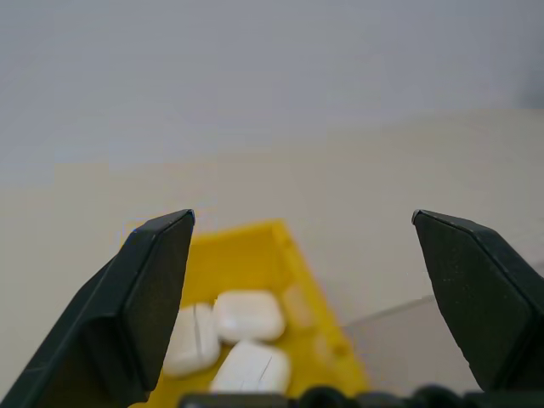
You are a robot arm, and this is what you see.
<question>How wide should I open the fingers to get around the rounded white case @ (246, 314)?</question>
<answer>1.9 in</answer>
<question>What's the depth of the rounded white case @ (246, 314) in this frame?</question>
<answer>9.3 in</answer>
